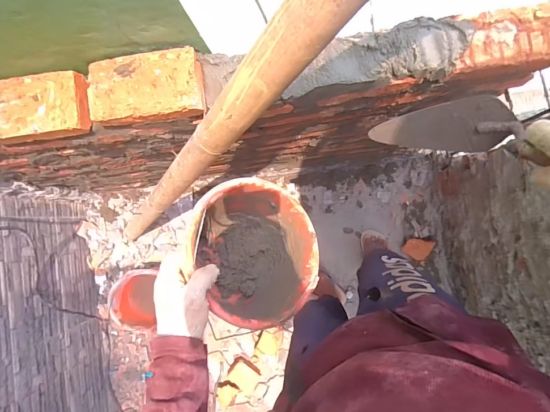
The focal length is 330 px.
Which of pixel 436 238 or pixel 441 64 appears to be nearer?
pixel 441 64

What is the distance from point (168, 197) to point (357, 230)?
77.7 cm

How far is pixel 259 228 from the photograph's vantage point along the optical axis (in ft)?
2.186

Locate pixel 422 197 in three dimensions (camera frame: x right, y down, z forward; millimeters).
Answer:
(551, -33, 1232)

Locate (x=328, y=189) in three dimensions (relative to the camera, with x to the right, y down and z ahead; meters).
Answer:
(0.207, -0.063, 1.280)

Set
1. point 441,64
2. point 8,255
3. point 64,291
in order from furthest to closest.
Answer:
point 64,291, point 8,255, point 441,64

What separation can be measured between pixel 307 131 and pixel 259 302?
416mm

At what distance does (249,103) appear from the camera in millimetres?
377

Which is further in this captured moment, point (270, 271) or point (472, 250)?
point (472, 250)

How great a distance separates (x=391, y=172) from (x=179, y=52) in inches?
36.80

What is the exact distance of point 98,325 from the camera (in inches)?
51.19

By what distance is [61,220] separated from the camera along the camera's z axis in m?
1.196

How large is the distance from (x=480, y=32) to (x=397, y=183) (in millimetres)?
719

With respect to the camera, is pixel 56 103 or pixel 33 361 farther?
pixel 33 361

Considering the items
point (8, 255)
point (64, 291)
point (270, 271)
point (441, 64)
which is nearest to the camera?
point (441, 64)

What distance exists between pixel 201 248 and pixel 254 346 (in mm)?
787

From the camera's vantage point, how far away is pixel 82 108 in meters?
0.586

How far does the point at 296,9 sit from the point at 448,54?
0.400 meters

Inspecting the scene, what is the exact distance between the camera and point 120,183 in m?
1.129

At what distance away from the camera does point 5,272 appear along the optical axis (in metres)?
0.963

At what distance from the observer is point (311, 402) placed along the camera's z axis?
0.306 meters

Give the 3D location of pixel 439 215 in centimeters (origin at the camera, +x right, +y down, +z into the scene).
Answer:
(59.2, 3.4, 118.6)

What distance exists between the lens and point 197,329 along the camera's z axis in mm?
423
